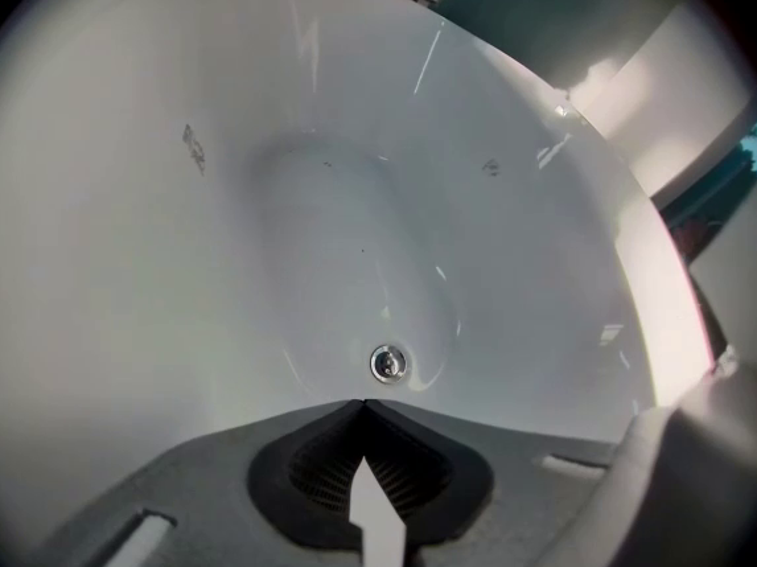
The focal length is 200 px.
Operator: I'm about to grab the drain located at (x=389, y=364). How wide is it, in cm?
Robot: My estimate is 6.6 cm.
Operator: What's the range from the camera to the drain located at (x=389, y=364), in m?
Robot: About 0.343 m.
